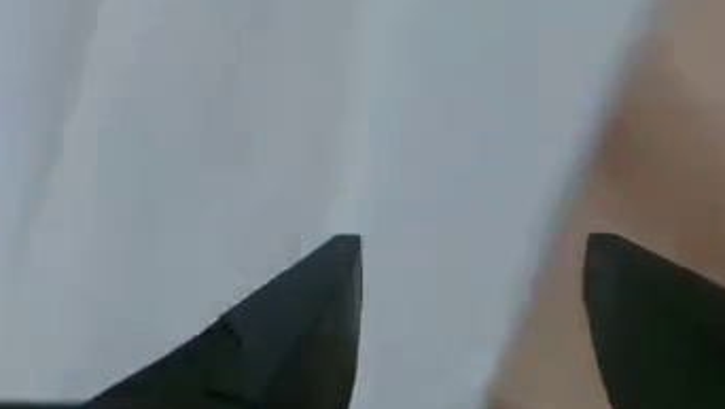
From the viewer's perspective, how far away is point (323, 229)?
20.1 cm

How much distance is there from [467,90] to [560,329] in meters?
0.077

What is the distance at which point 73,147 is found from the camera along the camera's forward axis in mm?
201

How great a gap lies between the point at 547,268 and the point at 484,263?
0.061 ft

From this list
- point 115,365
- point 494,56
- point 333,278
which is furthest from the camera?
point 115,365

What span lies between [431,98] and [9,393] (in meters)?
0.157

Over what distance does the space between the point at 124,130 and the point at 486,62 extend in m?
0.104

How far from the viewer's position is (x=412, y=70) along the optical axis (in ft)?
0.616

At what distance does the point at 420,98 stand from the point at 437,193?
2.8 centimetres

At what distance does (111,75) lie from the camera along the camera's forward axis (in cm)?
19.4

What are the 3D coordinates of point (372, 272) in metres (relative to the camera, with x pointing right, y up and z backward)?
(0.003, -0.019, -0.204)

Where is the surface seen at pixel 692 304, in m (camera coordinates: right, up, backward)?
(0.038, -0.011, -0.078)

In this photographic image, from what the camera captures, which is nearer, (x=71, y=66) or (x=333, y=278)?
(x=333, y=278)

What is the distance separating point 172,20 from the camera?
189 mm

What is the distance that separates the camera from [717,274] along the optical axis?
197 millimetres

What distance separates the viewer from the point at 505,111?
189mm

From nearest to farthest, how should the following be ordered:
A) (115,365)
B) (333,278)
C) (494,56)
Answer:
(333,278), (494,56), (115,365)

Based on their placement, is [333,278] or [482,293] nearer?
[333,278]

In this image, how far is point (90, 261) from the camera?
0.687 ft

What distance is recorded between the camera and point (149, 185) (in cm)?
20.2

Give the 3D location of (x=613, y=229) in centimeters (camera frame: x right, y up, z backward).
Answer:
(7.3, -0.7, -19.6)

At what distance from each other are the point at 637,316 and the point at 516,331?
4.83 inches
